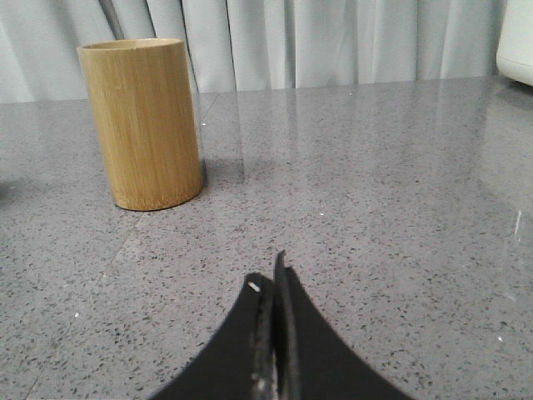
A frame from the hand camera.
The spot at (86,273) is 0.0 inches above the countertop.
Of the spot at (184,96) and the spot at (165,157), the spot at (165,157) is lower.
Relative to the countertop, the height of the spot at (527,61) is 1.9 inches.
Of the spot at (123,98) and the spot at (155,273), the spot at (155,273) is lower.
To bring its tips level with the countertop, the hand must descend 3.2 inches.
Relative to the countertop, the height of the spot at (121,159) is 1.9 inches.
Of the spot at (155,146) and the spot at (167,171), the spot at (155,146) is higher.
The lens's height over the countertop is 6.3 inches.
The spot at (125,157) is 2.0 inches above the countertop.
